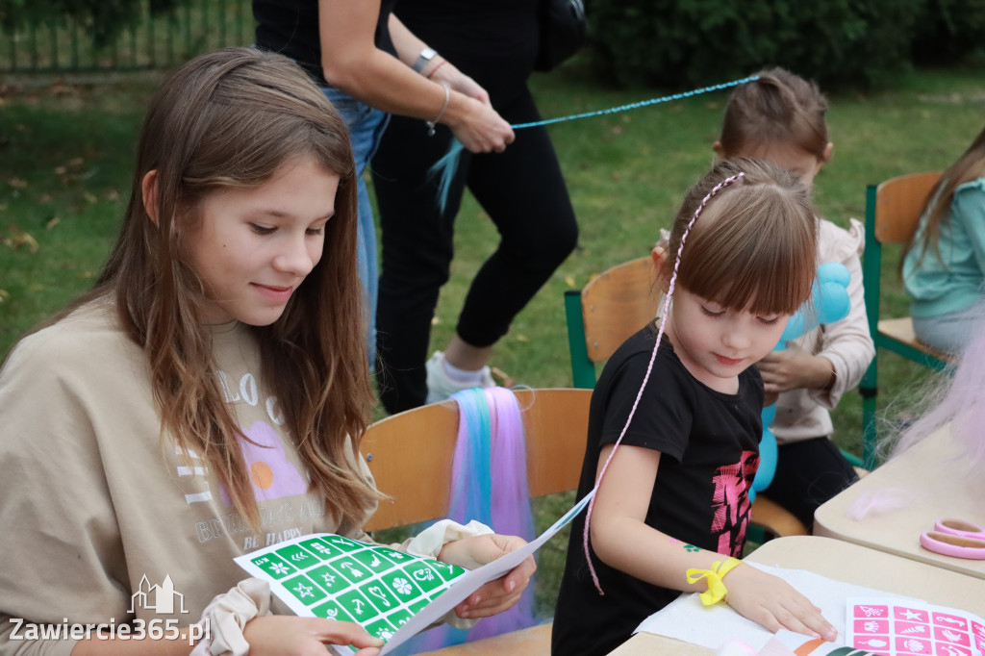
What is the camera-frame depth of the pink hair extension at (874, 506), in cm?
161.3
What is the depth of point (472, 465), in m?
1.763
